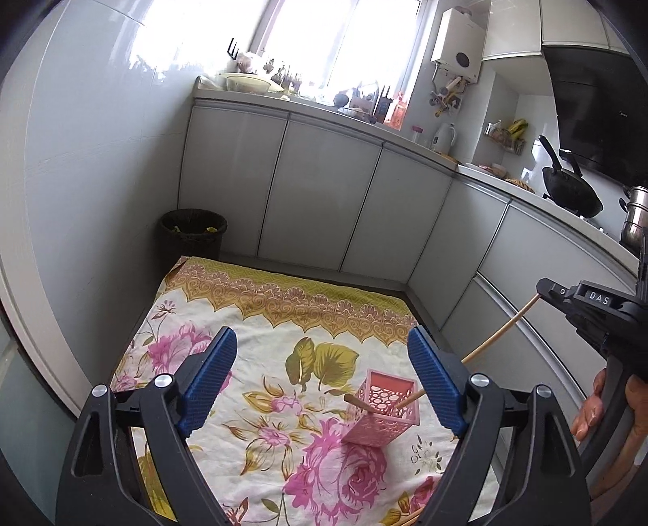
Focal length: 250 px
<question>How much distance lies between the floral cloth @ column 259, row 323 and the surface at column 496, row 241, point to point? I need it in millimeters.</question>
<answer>853 mm</answer>
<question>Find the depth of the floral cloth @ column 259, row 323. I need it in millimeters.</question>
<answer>458 mm</answer>
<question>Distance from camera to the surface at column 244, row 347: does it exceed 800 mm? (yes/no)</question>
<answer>No</answer>
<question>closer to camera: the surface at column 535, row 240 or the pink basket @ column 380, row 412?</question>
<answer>The pink basket @ column 380, row 412</answer>
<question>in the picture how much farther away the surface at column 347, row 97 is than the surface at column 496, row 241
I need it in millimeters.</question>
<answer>507 mm</answer>
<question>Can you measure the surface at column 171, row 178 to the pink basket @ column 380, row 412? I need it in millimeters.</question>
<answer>981 mm</answer>
